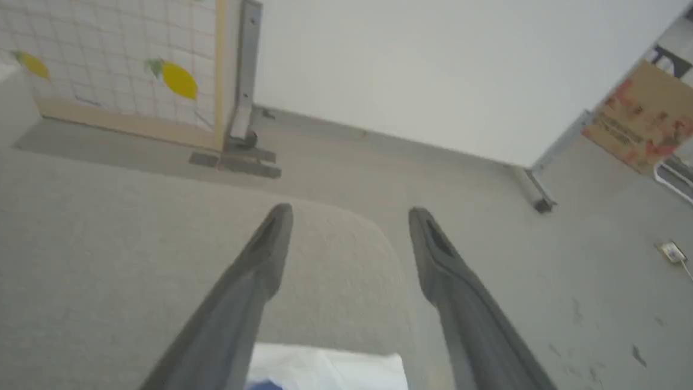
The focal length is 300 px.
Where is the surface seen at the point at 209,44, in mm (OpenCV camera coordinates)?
(-305, -336, 640)

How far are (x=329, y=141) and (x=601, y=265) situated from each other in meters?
1.061

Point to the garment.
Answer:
(327, 374)

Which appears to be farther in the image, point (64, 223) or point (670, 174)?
point (670, 174)

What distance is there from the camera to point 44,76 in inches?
26.44

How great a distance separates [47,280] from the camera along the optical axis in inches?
8.58

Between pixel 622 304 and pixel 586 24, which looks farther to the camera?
pixel 622 304

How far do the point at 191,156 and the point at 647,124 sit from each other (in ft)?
7.259

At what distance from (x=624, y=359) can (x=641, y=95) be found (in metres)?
1.463

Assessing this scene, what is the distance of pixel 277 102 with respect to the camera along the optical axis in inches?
37.82

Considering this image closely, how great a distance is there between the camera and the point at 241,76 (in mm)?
861

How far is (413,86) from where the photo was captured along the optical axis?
94.3 centimetres

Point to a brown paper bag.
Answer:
(646, 115)

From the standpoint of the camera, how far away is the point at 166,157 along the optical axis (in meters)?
0.797

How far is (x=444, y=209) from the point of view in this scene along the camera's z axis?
3.286 feet

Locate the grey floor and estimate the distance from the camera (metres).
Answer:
(526, 272), 0.920 metres

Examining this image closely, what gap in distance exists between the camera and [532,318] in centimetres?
81.3

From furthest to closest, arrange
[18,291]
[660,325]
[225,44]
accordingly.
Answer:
1. [660,325]
2. [225,44]
3. [18,291]

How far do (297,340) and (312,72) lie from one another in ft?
2.662

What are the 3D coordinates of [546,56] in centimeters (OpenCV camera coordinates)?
(60.4, -41.7, 88.0)
